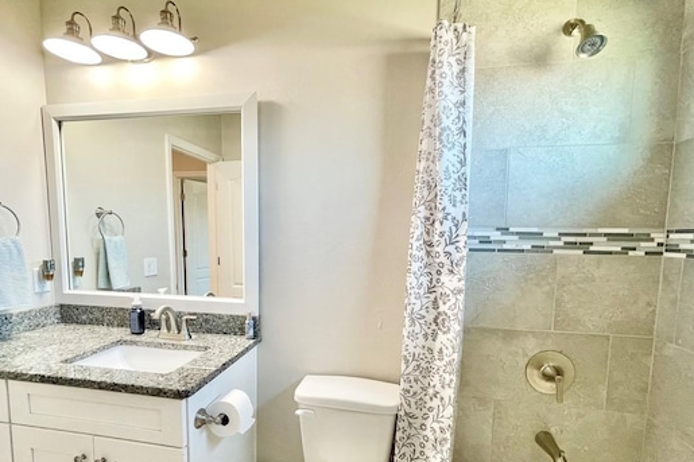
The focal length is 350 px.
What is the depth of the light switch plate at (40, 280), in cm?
169.6
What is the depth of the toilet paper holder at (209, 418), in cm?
118.1
